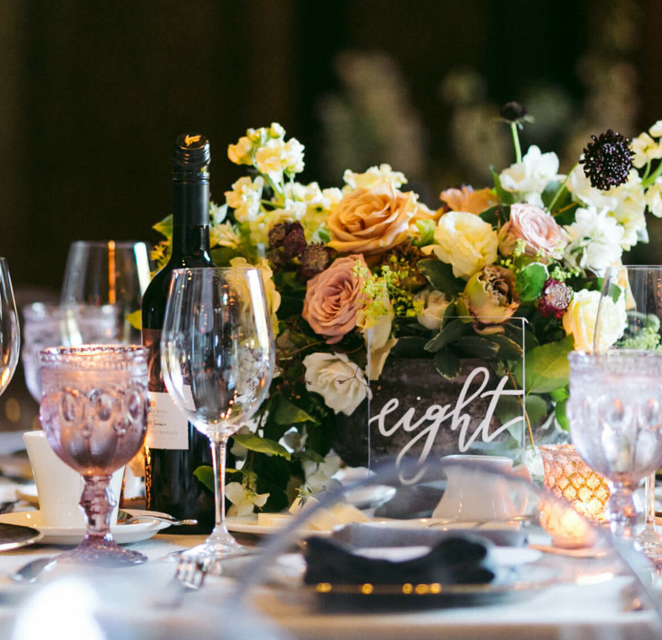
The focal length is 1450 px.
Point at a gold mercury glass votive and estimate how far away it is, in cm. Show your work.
Location: (574, 493)
Edges: (564, 444), (578, 545)
Apparent span = sqrt((578 - 564)^2 + (545 - 444)^2) = 102 px
True span ≈ 7.5 cm
Depth = focal length * true span / apparent span = 1450 * 7.5 / 102 = 106.6 cm
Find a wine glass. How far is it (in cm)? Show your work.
Location: (216, 368)
Edges: (211, 566), (216, 269)
Apparent span = sqrt((216 - 211)^2 + (566 - 269)^2) = 297 px
True span ≈ 21.0 cm
Depth = focal length * true span / apparent span = 1450 * 21.0 / 297 = 102.5 cm
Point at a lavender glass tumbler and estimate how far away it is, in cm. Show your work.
Location: (95, 432)
Edges: (91, 344), (101, 565)
Apparent span = sqrt((101 - 91)^2 + (565 - 344)^2) = 221 px
True span ≈ 14.8 cm
Depth = focal length * true span / apparent span = 1450 * 14.8 / 221 = 97.1 cm
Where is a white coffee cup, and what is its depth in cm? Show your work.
Location: (60, 484)
Edges: (23, 434), (110, 522)
Apparent span = sqrt((110 - 23)^2 + (522 - 434)^2) = 124 px
True span ≈ 9.4 cm
Depth = focal length * true span / apparent span = 1450 * 9.4 / 124 = 109.9 cm
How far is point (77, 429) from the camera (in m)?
0.969
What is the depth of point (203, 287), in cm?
102.5
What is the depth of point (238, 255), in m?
1.284
